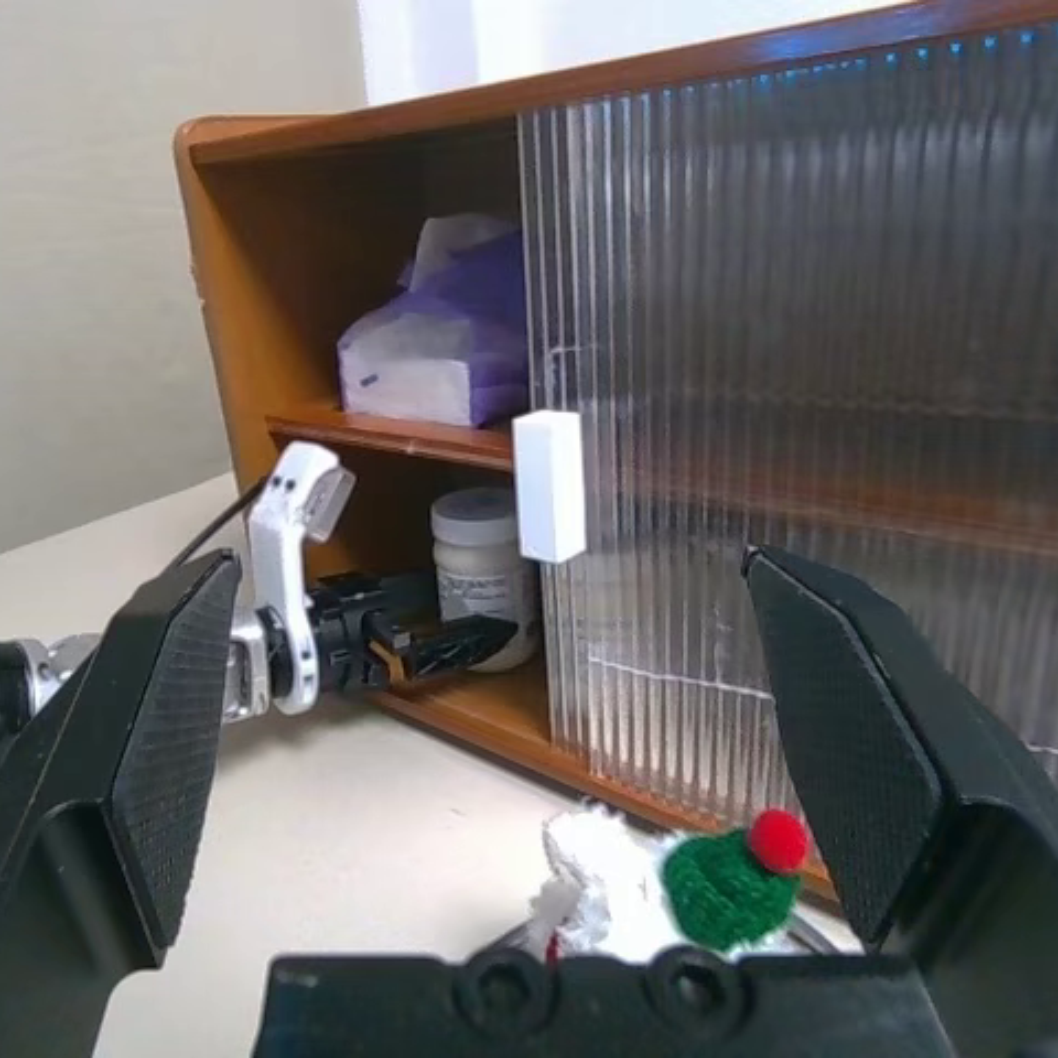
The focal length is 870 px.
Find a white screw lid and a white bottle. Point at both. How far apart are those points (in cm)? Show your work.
White screw lid: at (470, 516), depth ≈ 41.3 cm
White bottle: at (486, 578), depth ≈ 42.1 cm
Difference in the image plane ≈ 3.1 cm
Depth difference = 42.1 - 41.3 = 0.8 cm
Straight-line distance = √(difference in the image plane² + depth difference²) = √(3.1² + 0.8²) = 3.2 cm
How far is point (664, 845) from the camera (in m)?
0.238
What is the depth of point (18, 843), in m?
0.066
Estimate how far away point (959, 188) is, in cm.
22.6
